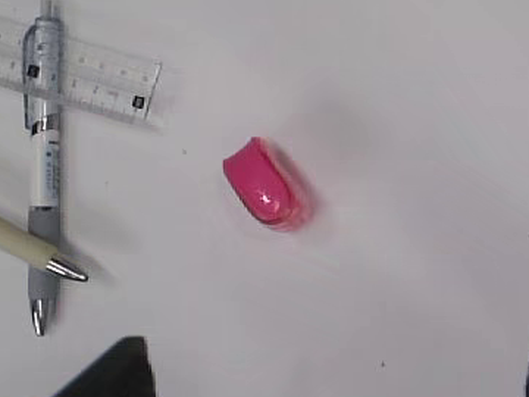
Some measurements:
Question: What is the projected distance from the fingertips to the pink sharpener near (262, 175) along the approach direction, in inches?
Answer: 6.2

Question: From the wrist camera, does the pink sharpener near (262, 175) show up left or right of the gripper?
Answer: left

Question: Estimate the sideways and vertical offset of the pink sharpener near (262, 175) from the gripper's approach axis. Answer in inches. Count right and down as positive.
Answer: -1.0, 1.2

